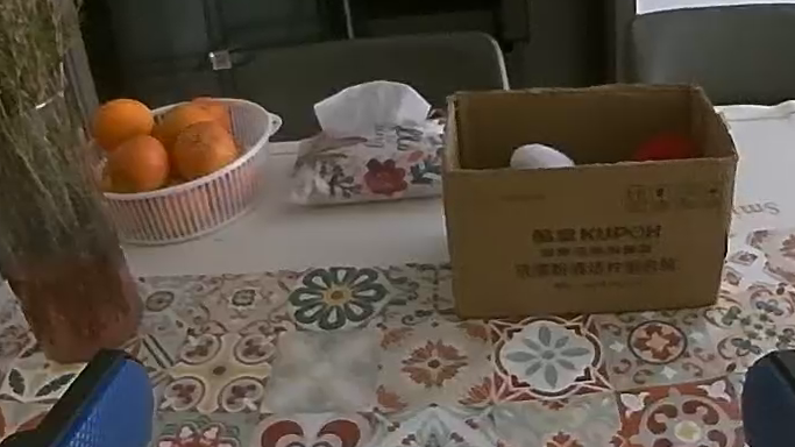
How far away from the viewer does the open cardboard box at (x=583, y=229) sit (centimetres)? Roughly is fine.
56 centimetres.

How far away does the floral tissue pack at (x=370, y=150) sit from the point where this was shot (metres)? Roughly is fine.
0.80 metres.

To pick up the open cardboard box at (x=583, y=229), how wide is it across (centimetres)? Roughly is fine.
23 centimetres.

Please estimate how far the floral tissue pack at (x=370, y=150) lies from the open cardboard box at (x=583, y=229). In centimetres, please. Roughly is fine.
31 centimetres.

